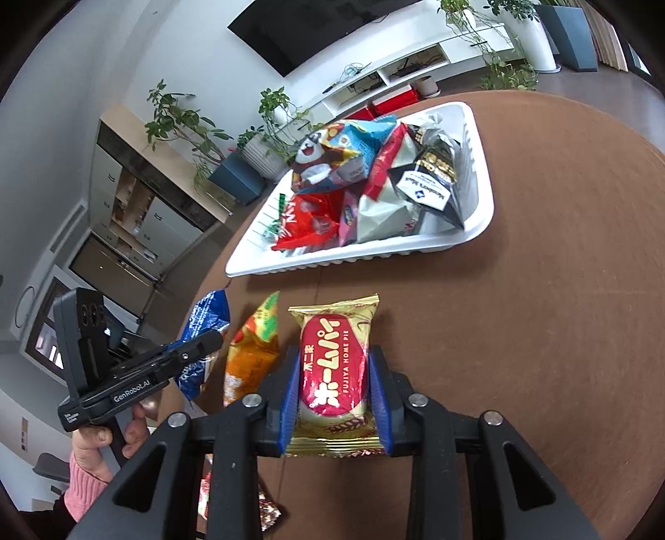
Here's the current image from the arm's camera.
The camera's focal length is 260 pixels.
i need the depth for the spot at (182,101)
Somewhere near 165.6 centimeters.
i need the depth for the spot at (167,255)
Somewhere near 352.4 centimeters.
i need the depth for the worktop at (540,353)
Somewhere near 7.9 centimeters.
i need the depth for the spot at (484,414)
Somewhere near 6.5 centimeters.
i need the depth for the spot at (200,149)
Somewhere near 197.1 centimeters.
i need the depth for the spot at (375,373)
Somewhere near 9.3 centimeters.
